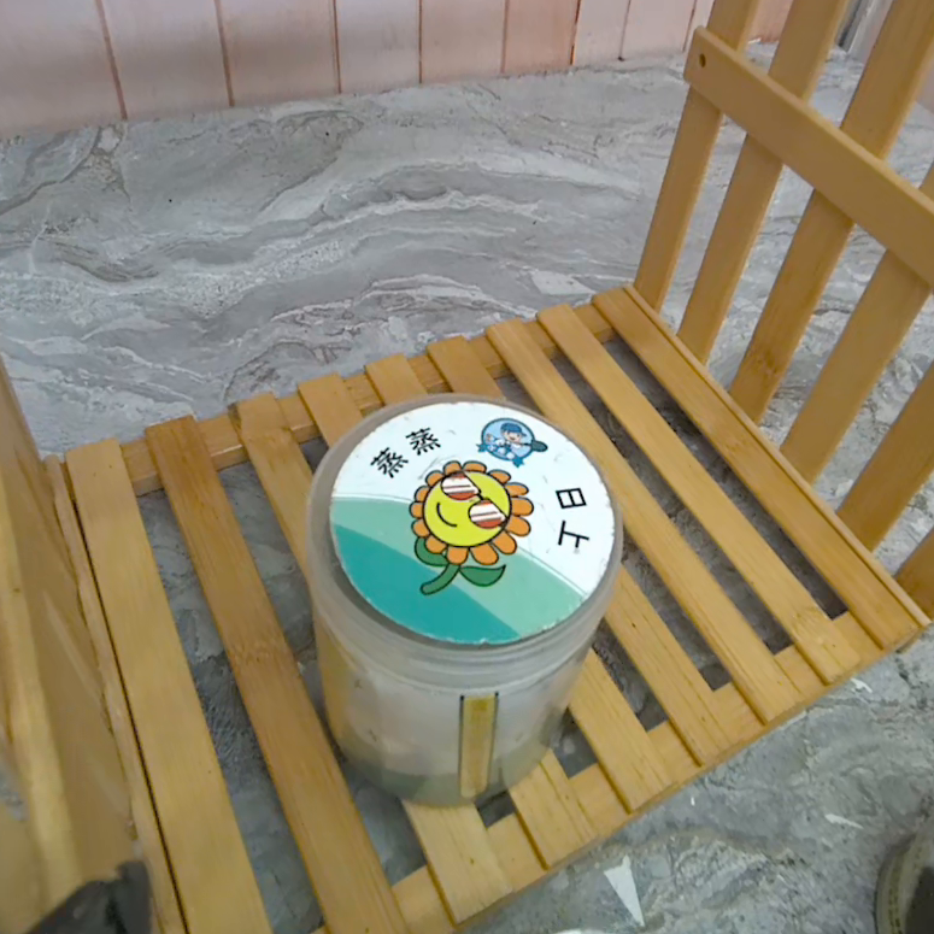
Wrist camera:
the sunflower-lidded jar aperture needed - 0.071m
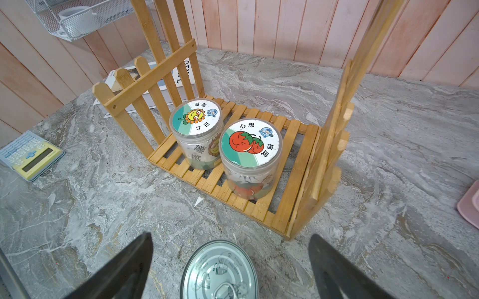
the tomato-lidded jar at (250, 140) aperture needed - 0.074m
